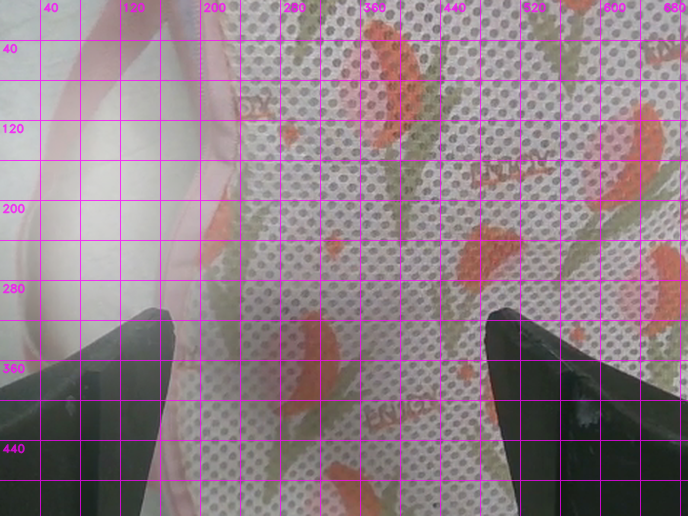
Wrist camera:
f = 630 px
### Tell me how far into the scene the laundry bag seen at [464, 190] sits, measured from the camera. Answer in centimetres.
approximately 16.5 cm

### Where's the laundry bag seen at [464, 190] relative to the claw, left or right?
right

